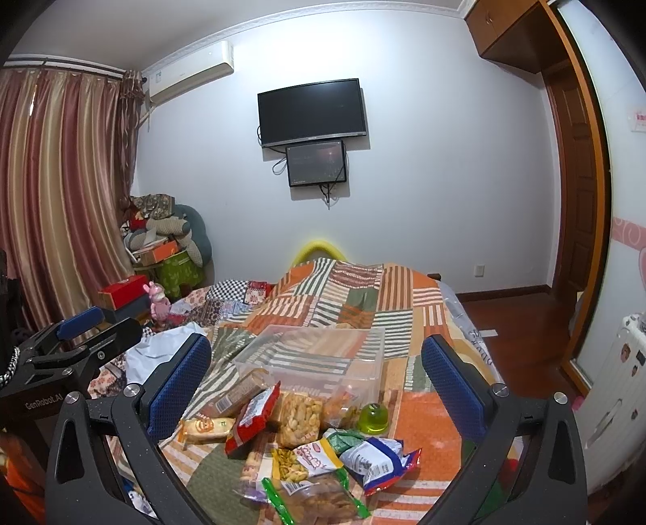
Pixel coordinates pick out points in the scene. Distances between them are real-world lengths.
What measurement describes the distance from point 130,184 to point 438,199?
262.0 cm

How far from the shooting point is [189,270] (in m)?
1.74

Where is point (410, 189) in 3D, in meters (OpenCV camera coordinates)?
(0.656, -0.547, 1.585)

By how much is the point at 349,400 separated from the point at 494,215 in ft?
6.18

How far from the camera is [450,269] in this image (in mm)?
1720

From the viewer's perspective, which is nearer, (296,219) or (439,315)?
(439,315)

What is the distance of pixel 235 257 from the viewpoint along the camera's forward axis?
1.94 metres

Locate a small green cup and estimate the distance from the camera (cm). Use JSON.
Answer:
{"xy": [374, 418], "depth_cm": 31.0}

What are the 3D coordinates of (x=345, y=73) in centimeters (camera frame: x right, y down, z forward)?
(20.9, -139.0, 137.6)

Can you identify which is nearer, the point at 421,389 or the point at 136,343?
the point at 136,343

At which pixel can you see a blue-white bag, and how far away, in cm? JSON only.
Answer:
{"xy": [373, 456], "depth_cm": 21.2}

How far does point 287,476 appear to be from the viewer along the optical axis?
206 mm

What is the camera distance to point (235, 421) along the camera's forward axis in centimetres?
31.6

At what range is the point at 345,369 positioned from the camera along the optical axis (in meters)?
0.47

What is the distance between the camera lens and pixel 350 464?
22.7 cm

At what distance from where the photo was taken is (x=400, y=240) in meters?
1.71

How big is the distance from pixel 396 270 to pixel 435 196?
0.97m

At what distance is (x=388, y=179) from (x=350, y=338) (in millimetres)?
1390

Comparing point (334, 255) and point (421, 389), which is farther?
point (334, 255)
